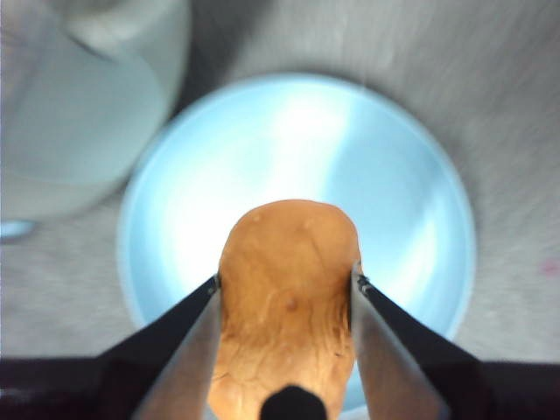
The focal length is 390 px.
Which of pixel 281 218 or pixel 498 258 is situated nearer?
pixel 281 218

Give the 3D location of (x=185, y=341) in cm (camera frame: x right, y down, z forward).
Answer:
(-2.3, 3.0, 8.9)

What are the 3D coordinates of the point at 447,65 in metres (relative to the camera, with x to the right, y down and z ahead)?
(0.096, -0.086, 0.237)

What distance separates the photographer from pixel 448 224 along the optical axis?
23.0 cm

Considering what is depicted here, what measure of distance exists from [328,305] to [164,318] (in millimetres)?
49

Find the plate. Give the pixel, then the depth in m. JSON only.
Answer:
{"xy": [411, 200], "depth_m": 0.239}

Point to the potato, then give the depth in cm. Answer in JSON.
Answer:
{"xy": [289, 297], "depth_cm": 11.7}

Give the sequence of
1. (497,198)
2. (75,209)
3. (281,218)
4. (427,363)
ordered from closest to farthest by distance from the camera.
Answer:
(427,363), (281,218), (75,209), (497,198)

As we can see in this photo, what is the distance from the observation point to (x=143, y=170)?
232 mm

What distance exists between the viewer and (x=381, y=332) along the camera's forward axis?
9.7cm

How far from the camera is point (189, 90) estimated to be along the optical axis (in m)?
0.252

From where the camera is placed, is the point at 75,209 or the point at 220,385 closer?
the point at 220,385

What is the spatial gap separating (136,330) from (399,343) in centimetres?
22.9

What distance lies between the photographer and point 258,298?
0.117 metres

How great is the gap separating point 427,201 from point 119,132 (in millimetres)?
173

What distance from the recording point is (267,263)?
4.67 inches

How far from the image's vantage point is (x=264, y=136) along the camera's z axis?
0.241 meters

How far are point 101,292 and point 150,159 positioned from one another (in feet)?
0.345

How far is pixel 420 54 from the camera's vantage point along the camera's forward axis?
23.8cm
